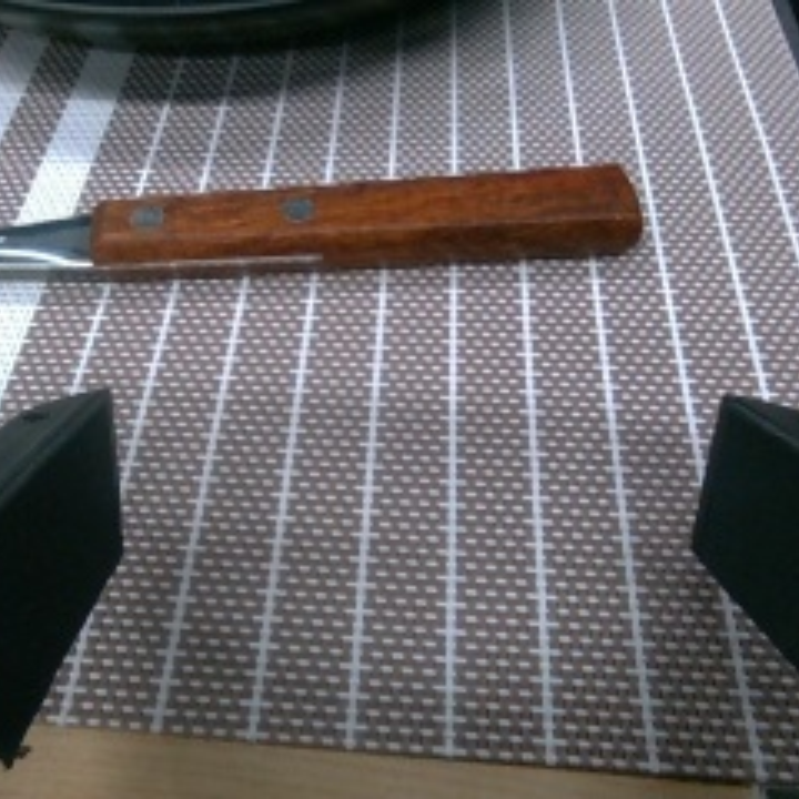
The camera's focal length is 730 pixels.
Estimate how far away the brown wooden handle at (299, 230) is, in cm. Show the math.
Real span ≈ 9.8 cm
Endpoints: (91, 245), (639, 207)
Span in the image = √((639 − 91)² + (245 − 207)²) = 549 px
Distance from the camera = focal length × real span / span in the image = 730 × 9.8 / 549 = 13.0 cm
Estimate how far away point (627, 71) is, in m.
0.16
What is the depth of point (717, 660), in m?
0.10
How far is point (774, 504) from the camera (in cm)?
7.8
